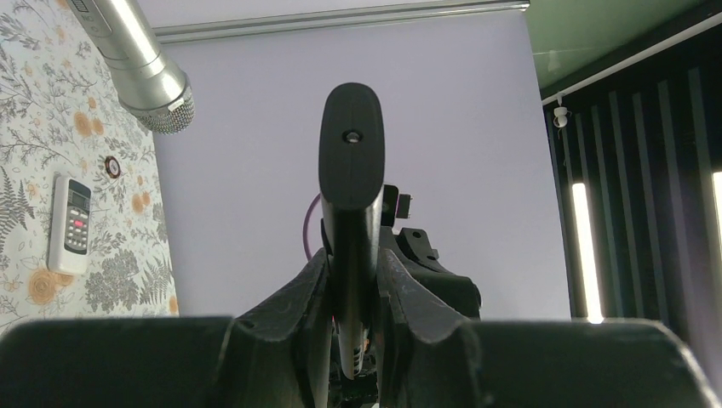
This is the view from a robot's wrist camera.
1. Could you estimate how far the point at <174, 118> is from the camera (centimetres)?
Roughly 26.5 centimetres.
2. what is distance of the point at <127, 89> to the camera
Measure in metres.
Around 0.239 metres.
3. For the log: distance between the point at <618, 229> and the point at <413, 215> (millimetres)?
Roughly 1878 millimetres in a straight line.
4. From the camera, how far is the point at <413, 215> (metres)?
0.892 metres or so.
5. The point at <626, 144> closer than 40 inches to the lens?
no
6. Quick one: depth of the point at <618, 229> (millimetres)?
Approximately 2147 millimetres.
